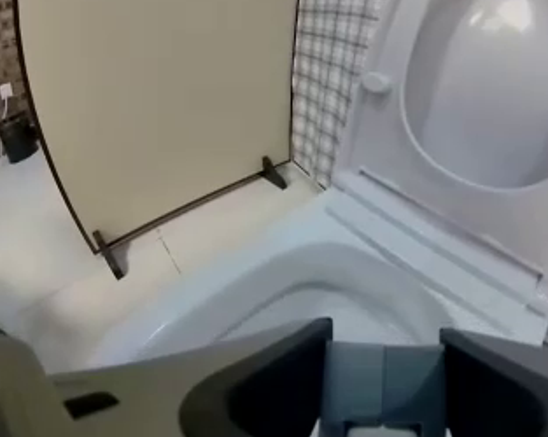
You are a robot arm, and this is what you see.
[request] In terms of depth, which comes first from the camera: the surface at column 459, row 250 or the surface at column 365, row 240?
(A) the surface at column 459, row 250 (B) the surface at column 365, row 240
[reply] (A) the surface at column 459, row 250
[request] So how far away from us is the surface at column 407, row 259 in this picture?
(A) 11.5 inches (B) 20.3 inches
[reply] (A) 11.5 inches
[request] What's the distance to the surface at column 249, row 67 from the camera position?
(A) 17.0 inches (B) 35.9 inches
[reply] (B) 35.9 inches
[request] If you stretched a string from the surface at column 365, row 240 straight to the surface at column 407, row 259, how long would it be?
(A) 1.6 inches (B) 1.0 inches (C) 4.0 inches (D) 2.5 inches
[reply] (D) 2.5 inches
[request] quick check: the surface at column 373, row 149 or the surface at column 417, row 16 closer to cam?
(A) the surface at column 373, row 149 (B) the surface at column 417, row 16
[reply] (B) the surface at column 417, row 16
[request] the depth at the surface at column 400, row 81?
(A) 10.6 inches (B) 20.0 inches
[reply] (A) 10.6 inches
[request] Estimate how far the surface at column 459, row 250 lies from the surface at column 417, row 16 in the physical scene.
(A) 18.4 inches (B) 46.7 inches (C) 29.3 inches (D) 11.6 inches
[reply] (D) 11.6 inches
